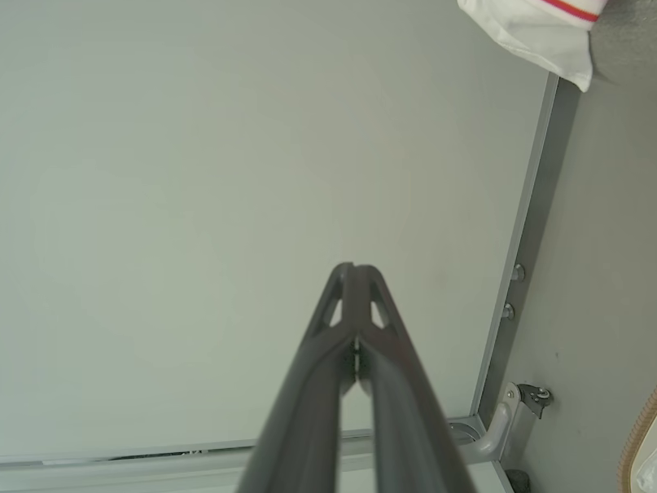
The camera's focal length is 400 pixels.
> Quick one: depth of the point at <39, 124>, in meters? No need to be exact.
Estimated at 0.63m.
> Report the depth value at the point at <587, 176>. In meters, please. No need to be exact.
It's roughly 0.71m from the lens.
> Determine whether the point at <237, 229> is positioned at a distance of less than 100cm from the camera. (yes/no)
yes
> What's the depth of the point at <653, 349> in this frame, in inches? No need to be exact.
Close to 22in.
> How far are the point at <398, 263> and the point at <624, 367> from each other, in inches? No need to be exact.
Around 16in, point to point.
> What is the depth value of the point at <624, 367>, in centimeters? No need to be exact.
That's 60cm.
